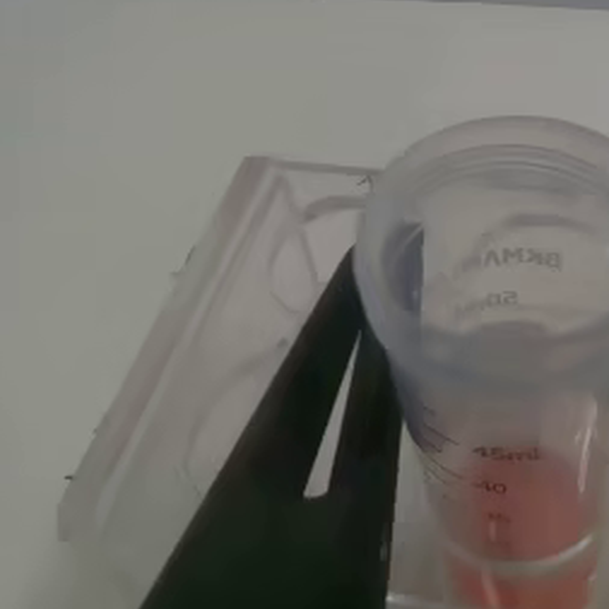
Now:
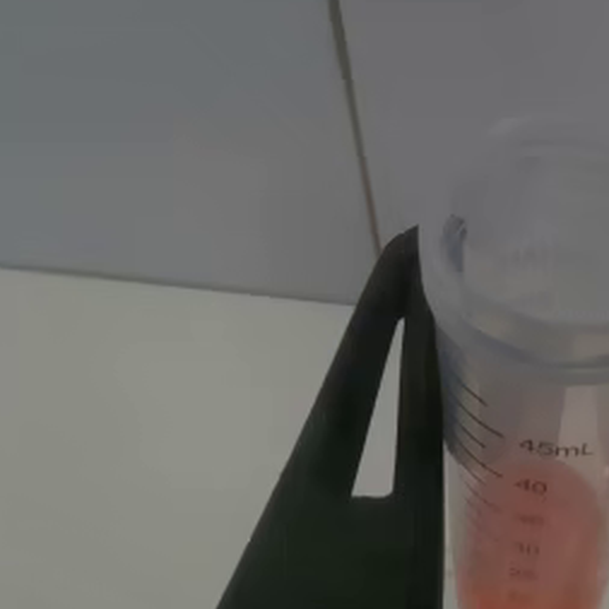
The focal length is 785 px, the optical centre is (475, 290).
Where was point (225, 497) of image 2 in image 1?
[78, 206]
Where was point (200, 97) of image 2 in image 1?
out of view
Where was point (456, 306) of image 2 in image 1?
moved
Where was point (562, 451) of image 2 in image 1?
moved
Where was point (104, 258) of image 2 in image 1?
out of view
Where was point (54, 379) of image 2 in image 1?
out of view
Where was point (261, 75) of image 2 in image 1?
out of view
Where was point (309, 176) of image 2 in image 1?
out of view
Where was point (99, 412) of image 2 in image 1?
out of view
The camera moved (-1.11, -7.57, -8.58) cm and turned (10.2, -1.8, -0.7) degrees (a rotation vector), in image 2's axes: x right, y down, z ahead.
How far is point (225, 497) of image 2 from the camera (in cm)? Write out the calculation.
In image 1: (78, 206)
Lens distortion: small
Without the rotation = (78, 206) rotated by (-10.2, 1.8, 0.7) degrees = (110, 342)
Parallax in y = 342 - 497 = -155 px
Pixels from centre = 342 - 290 = 52 px
Depth = (focal length * move down - pixels from centre * move ahead) / parallax = (785 * (-7.57) - 52 * (-8.58)) / (-155) = (-5942.45 - (-446.16)) / (-155) = -5496.29 / (-155) = 35.5 cm
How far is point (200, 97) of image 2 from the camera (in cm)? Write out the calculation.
In image 1: out of view, so can't triangulate
Depth: about 36.8 cm
